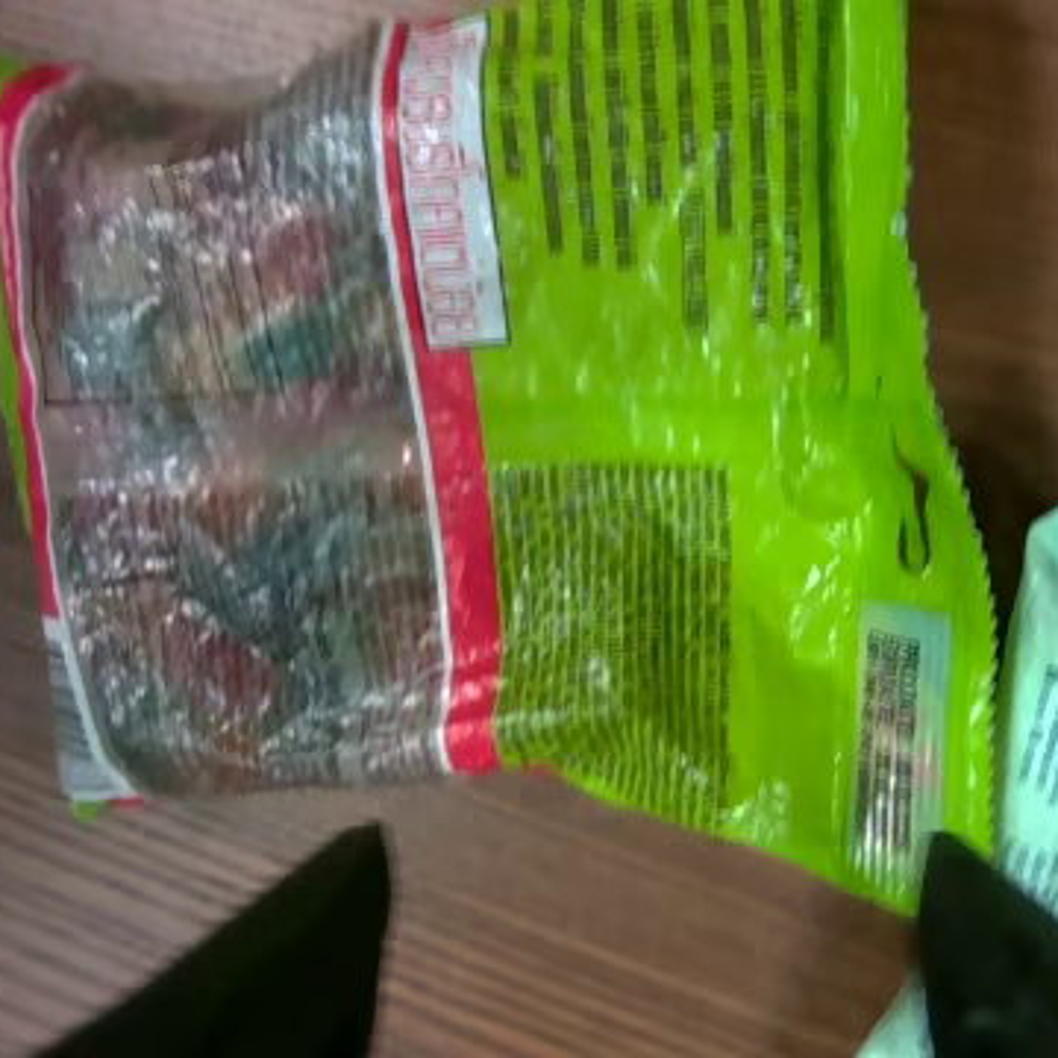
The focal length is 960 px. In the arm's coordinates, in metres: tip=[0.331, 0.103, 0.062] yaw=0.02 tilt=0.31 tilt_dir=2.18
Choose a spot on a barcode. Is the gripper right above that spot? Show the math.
Barcode: at (903, 721)
Spot straight below the gripper: (714, 694)
Offset right in the image ≈ 0.028 m
Offset up in the image ≈ -0.002 m
Image right, in the arm's axes = (cos(yaw), sin(yaw)) = (cos(0.02), sin(0.02)) = (1.000, 0.020)
Image up, in the arm's axes = (-sin(yaw), cos(yaw)) = (-0.020, 1.000)
Move = offset right * image right + offset up * image up = 0.028 * (1.000, 0.020) + (-0.002) * (-0.020, 1.000) = (0.028, -0.001) m
New position = tip + move = (0.331, 0.103) + (0.028, -0.001) = (0.359, 0.102) m
Length of the move = sqrt(0.028^2 + (-0.001)^2) = 0.028 m
Lined up (within 0.02 m)? 0.028 >= 0.02, so no
